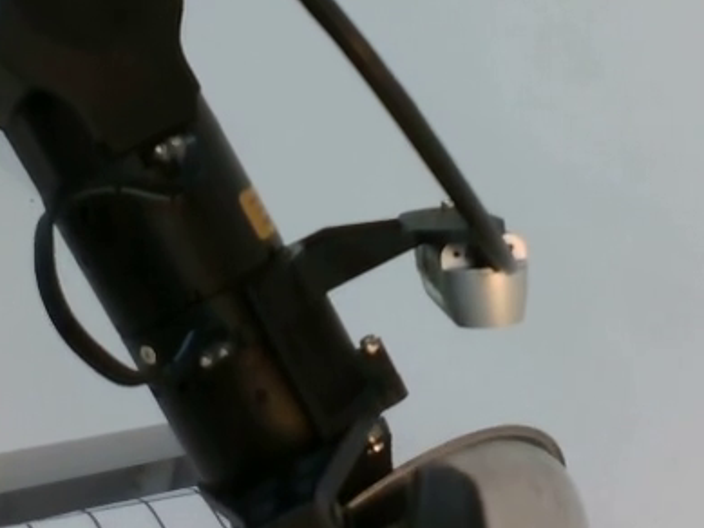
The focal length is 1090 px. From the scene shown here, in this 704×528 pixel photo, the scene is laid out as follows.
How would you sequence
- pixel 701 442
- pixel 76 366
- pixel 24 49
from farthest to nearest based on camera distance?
1. pixel 76 366
2. pixel 701 442
3. pixel 24 49

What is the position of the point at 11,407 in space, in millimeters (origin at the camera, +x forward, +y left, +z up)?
(786, 244, -103)

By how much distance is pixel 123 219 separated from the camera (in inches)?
11.55

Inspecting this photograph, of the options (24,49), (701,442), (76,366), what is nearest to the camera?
(24,49)

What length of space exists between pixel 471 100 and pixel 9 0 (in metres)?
0.416

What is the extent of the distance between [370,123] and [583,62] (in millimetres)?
166

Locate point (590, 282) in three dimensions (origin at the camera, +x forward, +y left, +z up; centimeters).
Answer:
(59.9, -12.9, -1.0)

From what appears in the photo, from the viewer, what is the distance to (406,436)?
2.308ft

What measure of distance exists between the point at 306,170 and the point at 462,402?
0.681ft

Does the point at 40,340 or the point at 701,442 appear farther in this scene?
the point at 40,340

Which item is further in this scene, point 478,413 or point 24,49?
point 478,413

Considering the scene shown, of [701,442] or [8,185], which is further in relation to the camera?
[8,185]

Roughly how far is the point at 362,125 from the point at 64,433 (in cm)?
30.2

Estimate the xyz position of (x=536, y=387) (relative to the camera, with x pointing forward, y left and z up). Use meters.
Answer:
(0.621, -0.104, -0.070)

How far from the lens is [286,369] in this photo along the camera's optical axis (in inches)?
11.67

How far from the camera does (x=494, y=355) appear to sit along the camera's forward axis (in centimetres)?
64.4

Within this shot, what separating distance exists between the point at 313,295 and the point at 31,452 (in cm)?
50.1

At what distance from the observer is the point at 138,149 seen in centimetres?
29.1

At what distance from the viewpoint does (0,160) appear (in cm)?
119.9

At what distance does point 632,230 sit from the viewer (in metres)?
0.580

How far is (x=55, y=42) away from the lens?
0.923 ft

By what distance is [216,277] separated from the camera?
0.299m

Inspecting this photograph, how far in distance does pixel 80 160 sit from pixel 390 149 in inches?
16.98
